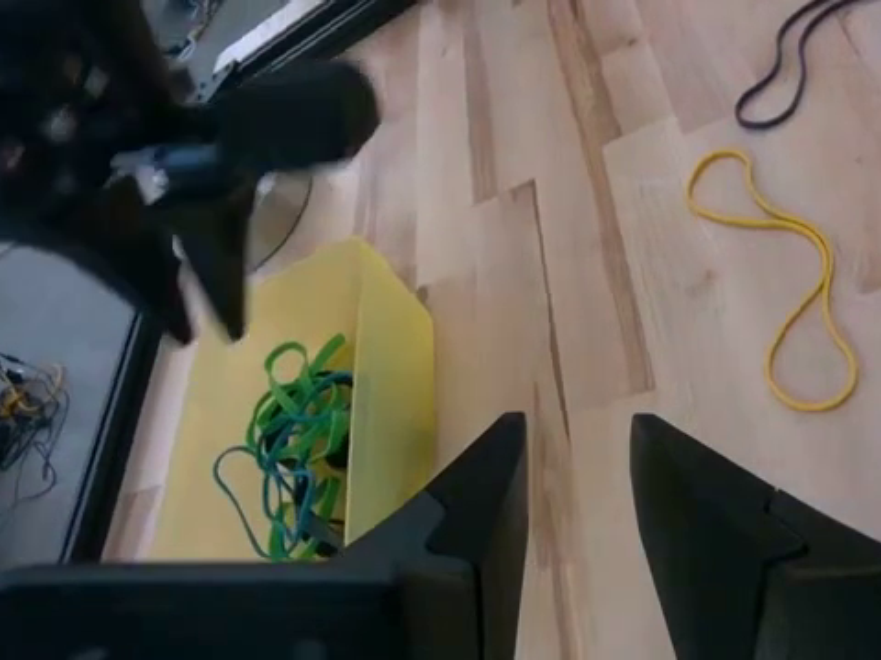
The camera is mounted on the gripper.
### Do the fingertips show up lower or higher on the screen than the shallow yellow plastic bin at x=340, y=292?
The fingertips are lower in the 2D image.

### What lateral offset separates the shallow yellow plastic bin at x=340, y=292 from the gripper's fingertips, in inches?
That's 5 inches to the left.

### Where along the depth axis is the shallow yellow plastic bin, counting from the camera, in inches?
13 inches from the camera.

